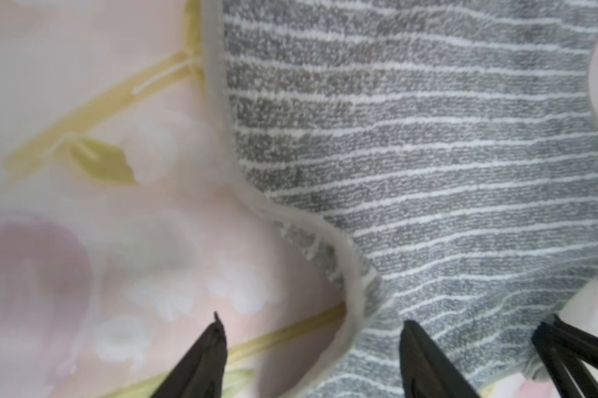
how much distance between gripper fingers and the dishcloth at <423, 155>
3.5 inches

